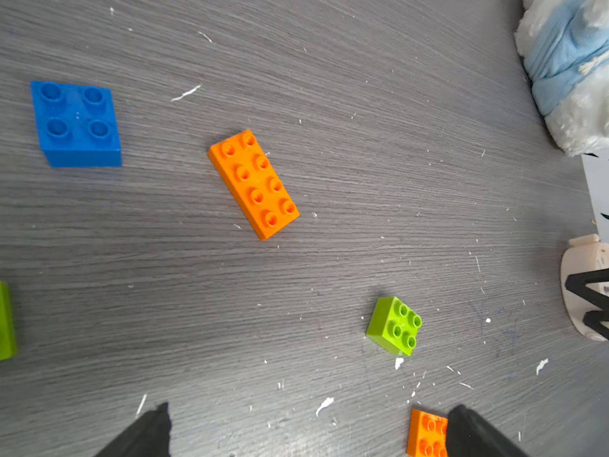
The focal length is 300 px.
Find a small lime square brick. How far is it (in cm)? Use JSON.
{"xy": [395, 326], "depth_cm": 21.9}
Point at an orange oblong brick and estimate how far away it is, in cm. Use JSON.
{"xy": [253, 184], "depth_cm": 19.5}
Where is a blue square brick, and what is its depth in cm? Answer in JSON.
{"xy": [76, 124], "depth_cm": 14.2}
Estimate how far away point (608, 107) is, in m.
0.393
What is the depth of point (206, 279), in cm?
18.0
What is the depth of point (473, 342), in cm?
29.9
